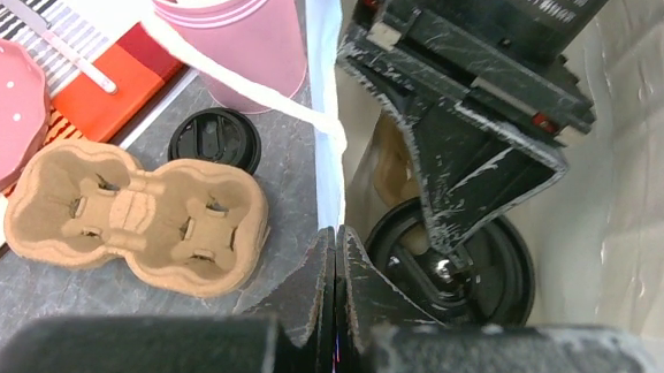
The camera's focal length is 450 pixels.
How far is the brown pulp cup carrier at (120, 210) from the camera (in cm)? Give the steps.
Physical size ≈ 21.4 cm
Opposite edges: (16, 187), (263, 242)
Size in the image = sqrt((263 - 16)^2 + (242 - 187)^2) = 253 px
Distance = focal length * physical size / size in the image = 450 * 21.4 / 253 = 38.1 cm
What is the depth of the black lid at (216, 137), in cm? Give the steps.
Physical size ≈ 8.1 cm
Opposite edges: (176, 131), (260, 144)
Size in the image = sqrt((260 - 176)^2 + (144 - 131)^2) = 85 px
Distance = focal length * physical size / size in the image = 450 * 8.1 / 85 = 42.9 cm
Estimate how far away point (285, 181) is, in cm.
42.2
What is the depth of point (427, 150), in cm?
19.5
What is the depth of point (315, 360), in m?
0.060
